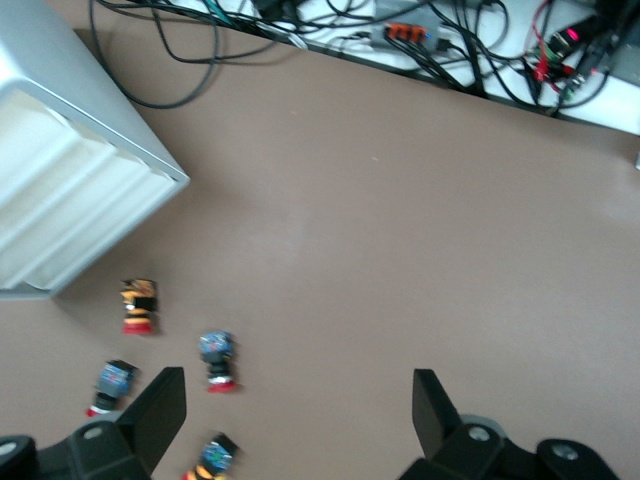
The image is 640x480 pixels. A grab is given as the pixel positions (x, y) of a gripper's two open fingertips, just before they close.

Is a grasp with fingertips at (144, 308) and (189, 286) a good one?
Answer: No

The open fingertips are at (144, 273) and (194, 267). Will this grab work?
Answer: No

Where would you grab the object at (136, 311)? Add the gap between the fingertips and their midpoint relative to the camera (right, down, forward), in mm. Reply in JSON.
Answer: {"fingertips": [[122, 307], [165, 304]], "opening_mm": 68, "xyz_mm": [-257, 89, 554]}

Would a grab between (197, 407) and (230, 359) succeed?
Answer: No

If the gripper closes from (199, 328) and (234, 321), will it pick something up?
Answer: No

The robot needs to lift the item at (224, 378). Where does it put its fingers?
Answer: [[220, 328], [220, 395]]

